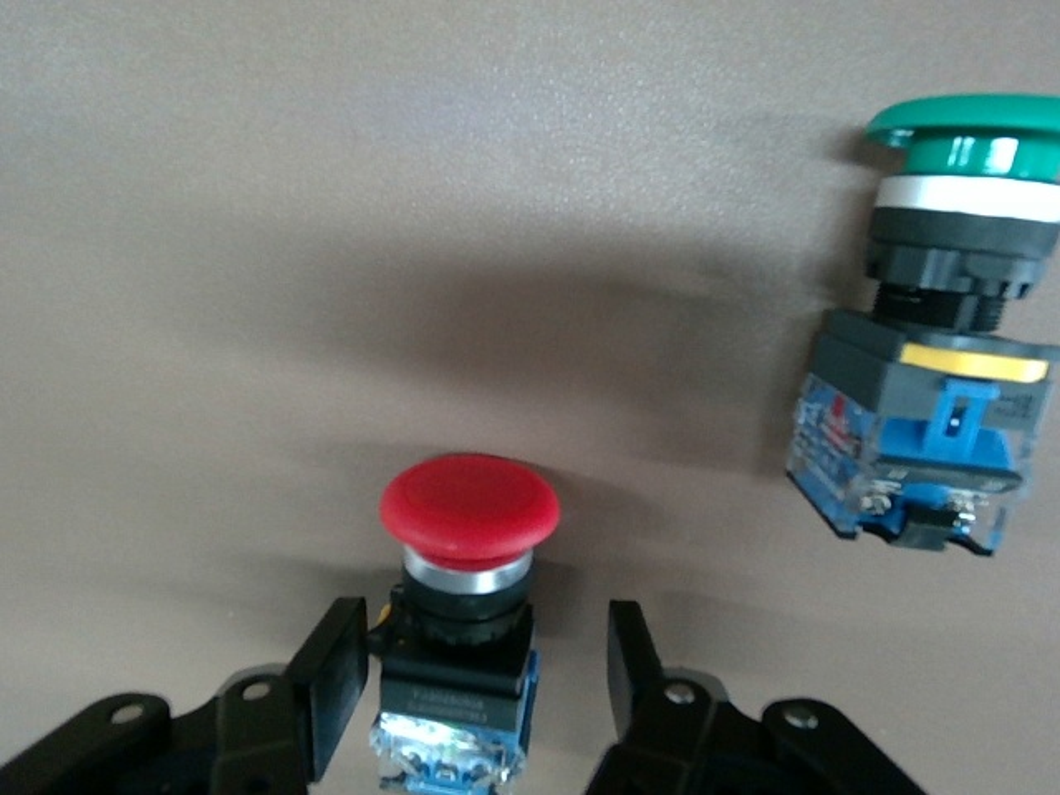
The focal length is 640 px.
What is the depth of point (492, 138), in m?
0.139
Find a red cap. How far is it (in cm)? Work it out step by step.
Location: (469, 512)
Edge pixels: (381, 512), (558, 512)
Size in the image = 558 − 381 = 177 px
True size ≈ 3.8 cm
Distance from the camera = focal length × true size ÷ size in the image = 640 × 3.8 ÷ 177 = 13.7 cm
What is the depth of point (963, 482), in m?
0.112
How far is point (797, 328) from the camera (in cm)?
14.2
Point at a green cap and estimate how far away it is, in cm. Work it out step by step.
Location: (963, 133)
Edge pixels: (963, 95), (963, 174)
Size in the image = 174 − 95 = 79 px
True size ≈ 1.2 cm
Distance from the camera = focal length × true size ÷ size in the image = 640 × 1.2 ÷ 79 = 9.7 cm
